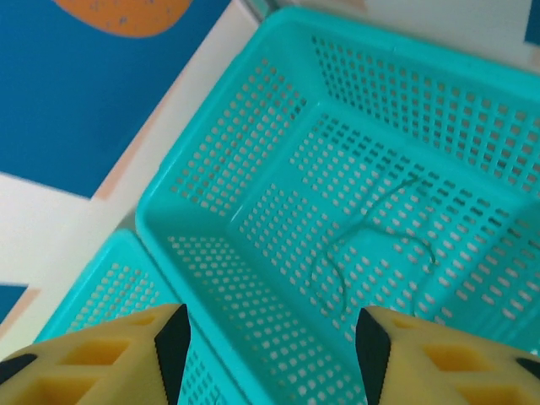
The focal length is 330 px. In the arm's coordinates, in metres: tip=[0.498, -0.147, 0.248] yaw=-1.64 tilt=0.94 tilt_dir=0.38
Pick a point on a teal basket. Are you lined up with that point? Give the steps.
Teal basket: at (211, 194)
Going straight down, the gripper lands at: (408, 323)
Error right in the image ≈ -0.183 m
Error up in the image ≈ 0.135 m
Image right, in the arm's axes = (cos(yaw), sin(yaw)) = (cos(-1.64), sin(-1.64)) = (-0.069, -0.998)
Image up, in the arm's axes = (-sin(yaw), cos(yaw)) = (0.998, -0.069)
Move = error right × image right + error up × image up = -0.183 × (-0.069, -0.998) + 0.135 × (0.998, -0.069) = (0.147, 0.173) m
Goal = tip + move = (0.498, -0.147) + (0.147, 0.173) = (0.645, 0.026) m
Length of the move = √(0.147² + 0.173²) = 0.227 m
Lined up (within 0.02 m)? 0.227 ≥ 0.02, so no
